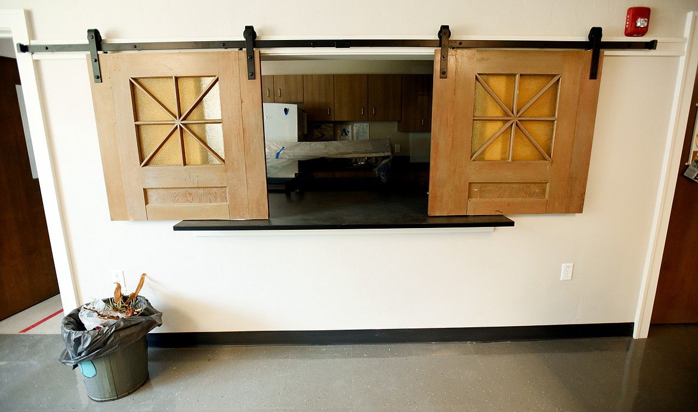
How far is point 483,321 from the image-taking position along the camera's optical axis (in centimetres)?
215

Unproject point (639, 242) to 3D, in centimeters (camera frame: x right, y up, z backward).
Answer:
(187, -24, -207)

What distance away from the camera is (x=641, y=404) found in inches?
66.1

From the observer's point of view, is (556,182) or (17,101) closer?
(556,182)

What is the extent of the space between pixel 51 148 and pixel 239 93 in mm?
1155

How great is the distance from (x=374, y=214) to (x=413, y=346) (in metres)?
0.93

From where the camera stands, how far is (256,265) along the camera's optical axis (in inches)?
79.4

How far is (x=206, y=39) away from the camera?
1.74 metres

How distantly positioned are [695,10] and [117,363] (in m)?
3.69

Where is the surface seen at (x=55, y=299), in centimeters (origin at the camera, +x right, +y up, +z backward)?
(-249, -79, -273)

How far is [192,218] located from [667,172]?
2859 millimetres

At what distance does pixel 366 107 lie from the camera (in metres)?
4.49

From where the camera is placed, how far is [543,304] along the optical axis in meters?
2.14

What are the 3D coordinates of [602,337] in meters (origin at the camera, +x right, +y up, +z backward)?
(1.74, -0.90, -2.22)

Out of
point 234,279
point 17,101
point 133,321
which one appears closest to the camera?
point 133,321

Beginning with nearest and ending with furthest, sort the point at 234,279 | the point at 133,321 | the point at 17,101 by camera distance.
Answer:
the point at 133,321
the point at 234,279
the point at 17,101

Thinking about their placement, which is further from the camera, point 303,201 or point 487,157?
point 303,201

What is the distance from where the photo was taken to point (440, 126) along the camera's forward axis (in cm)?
180

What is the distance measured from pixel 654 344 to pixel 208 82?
3241 mm

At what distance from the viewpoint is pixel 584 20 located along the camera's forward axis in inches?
70.1

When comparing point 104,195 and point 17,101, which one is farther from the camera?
point 17,101

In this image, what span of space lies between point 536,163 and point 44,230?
370 cm

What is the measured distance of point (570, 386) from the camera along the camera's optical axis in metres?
1.79
